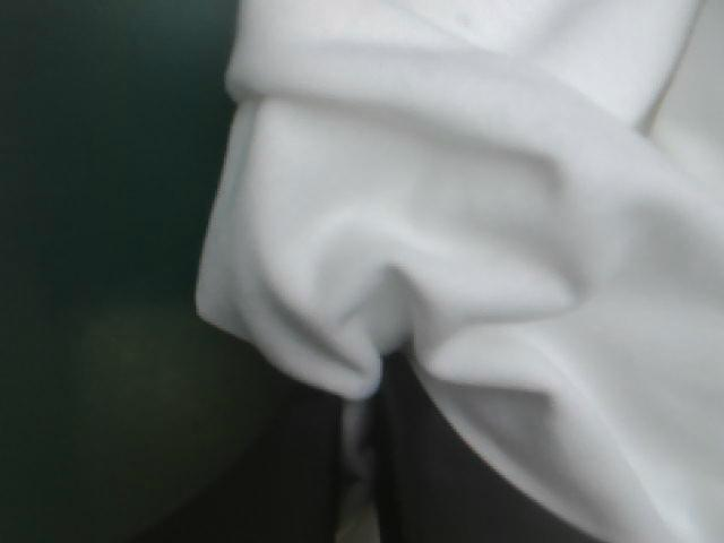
What's the camera's distance to pixel 325,186?
(A) 4.8cm (B) 10.2cm
B
quick q: pixel 572,146 under 4cm from the cam?
(A) No (B) Yes
A
What's the range from the camera to pixel 457,362?
(A) 21.6cm (B) 2.7cm (C) 5.5cm (D) 10.9cm
D
How far from pixel 572,146 is pixel 188,49?
(A) 12.9cm (B) 6.9cm (C) 3.7cm
B
please estimate depth for pixel 188,49
(A) 9.8cm (B) 5.3cm
A
